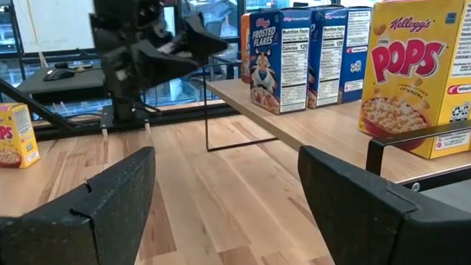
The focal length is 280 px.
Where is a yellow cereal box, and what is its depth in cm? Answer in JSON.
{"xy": [5, 122], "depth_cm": 52.2}
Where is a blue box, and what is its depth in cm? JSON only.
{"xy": [328, 14], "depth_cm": 32.6}
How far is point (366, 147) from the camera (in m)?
0.245
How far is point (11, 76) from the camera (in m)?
3.184
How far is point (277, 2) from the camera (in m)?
3.614
